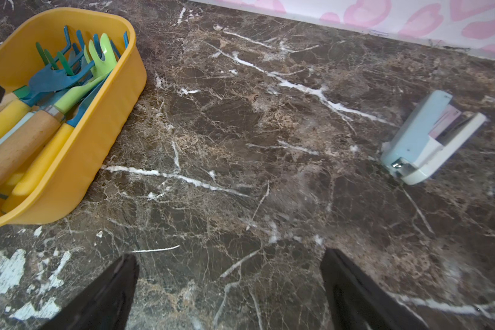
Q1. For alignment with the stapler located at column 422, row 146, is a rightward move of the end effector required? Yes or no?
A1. Yes

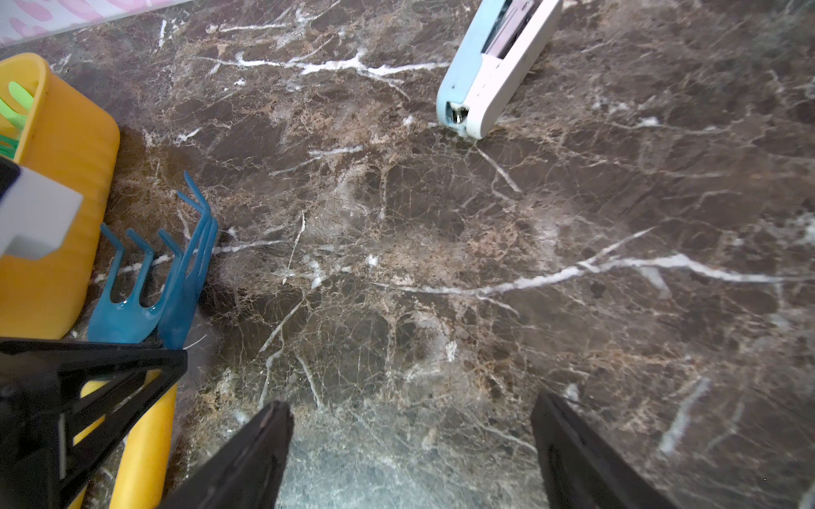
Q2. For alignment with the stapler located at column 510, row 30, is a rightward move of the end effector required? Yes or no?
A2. Yes

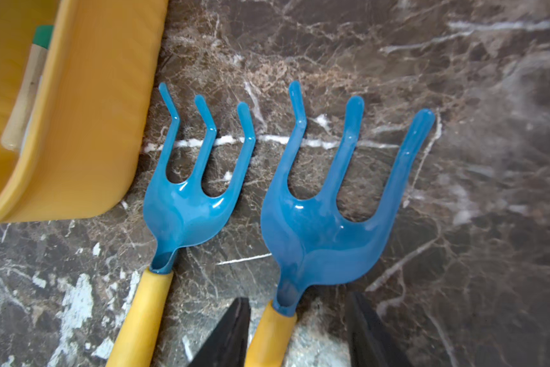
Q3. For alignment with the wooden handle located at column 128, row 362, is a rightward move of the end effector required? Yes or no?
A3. No

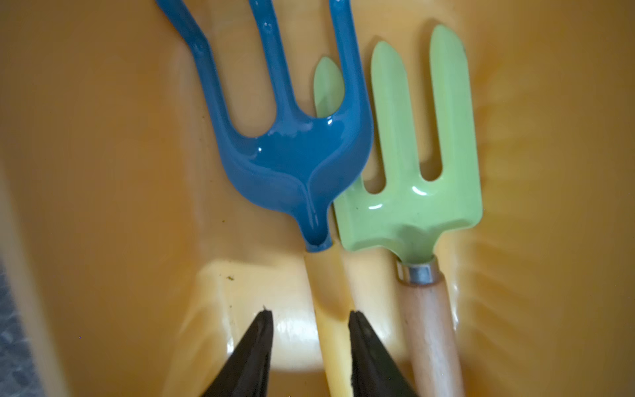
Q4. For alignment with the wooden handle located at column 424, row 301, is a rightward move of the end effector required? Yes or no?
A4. Yes

